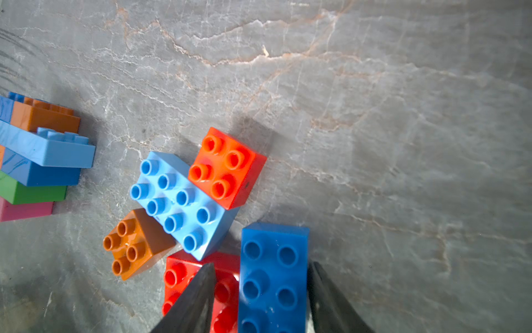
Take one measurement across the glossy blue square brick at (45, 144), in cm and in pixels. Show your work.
Physical span ≈ 2.7 cm
Endpoints: (42, 165), (48, 129)
Span in the image = √((48 - 42)² + (165 - 129)²) = 36 px
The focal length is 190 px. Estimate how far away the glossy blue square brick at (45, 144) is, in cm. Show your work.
Distance from the camera = focal length × physical span / span in the image = 190 × 2.7 / 36 = 14.2 cm
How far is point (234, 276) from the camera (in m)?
0.098
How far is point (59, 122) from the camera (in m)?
0.165
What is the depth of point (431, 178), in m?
0.084
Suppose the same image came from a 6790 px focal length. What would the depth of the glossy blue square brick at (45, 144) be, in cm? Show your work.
Distance from the camera = focal length × physical span / span in the image = 6790 × 2.7 / 36 = 509.2 cm
